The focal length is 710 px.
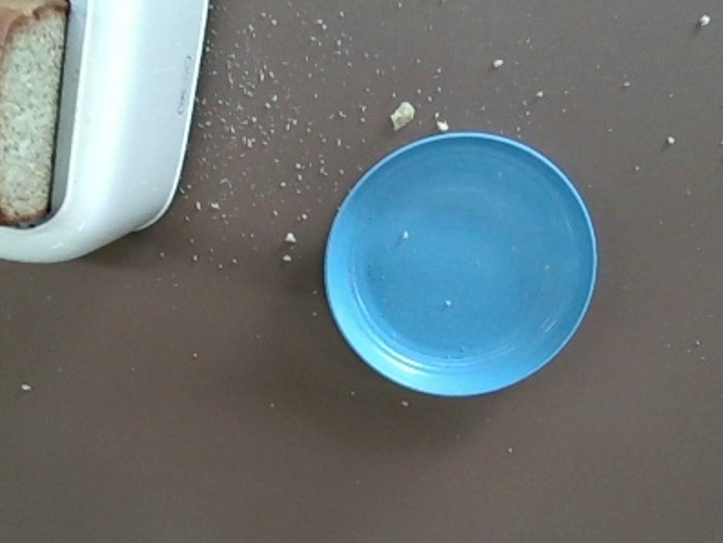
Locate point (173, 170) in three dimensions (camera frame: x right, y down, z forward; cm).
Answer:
(-13.2, -7.0, 49.5)

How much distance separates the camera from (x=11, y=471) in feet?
1.935

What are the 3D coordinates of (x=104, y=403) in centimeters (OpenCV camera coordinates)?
(-21.6, 11.1, 57.4)

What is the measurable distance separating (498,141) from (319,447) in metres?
0.282

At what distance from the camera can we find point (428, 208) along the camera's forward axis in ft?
1.737

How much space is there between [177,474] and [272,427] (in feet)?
0.317

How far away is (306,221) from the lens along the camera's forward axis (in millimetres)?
538

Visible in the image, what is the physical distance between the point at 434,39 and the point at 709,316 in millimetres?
297

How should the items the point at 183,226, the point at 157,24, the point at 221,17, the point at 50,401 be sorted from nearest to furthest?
1. the point at 157,24
2. the point at 221,17
3. the point at 183,226
4. the point at 50,401

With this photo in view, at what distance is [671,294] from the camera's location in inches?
21.72

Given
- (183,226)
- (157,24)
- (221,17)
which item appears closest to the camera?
(157,24)

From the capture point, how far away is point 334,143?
1.722ft

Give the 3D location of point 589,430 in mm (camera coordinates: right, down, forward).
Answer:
(186, 131, 579)

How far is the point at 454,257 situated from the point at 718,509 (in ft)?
1.051

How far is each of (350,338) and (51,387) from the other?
0.258 meters

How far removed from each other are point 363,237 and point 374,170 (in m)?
0.056

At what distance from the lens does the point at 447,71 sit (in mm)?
514

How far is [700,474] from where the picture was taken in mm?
588

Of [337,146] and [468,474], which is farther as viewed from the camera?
[468,474]

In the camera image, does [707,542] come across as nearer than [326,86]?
No

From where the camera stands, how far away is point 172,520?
1.972ft

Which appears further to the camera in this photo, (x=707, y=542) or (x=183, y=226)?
(x=707, y=542)

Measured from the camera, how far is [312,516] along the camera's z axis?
600 millimetres
